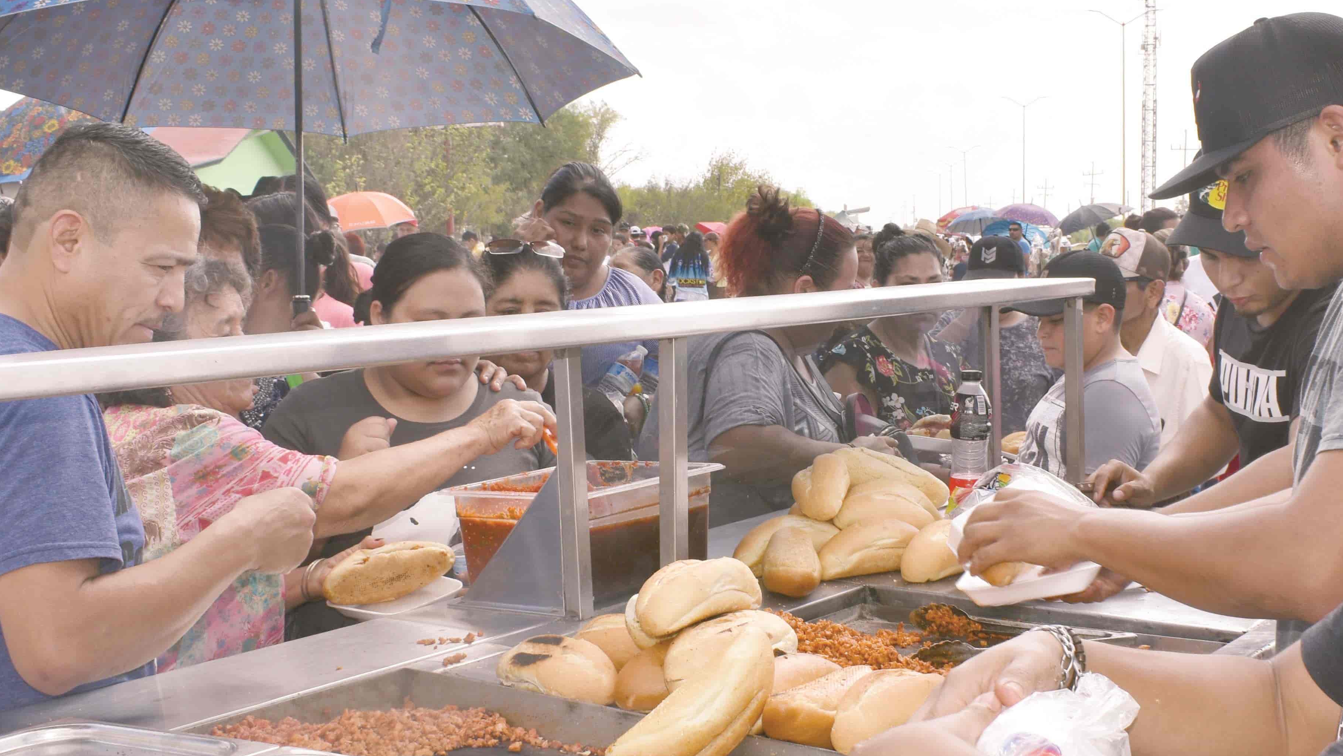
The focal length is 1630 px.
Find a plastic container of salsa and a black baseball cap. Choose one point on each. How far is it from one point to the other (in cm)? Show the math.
Plastic container of salsa: pixel (608, 512), depth: about 171.2 cm
Black baseball cap: pixel (1278, 85), depth: about 157.3 cm
Offset in the image plane: about 78.4 cm
Depth offset = 171.2 - 157.3 = 13.9 cm
Total distance = sqrt(offset in the image plane^2 + depth offset^2) = sqrt(78.4^2 + 13.9^2) = 79.6 cm
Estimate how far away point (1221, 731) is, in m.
1.162
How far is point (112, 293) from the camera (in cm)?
154.2
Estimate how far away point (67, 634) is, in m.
1.362
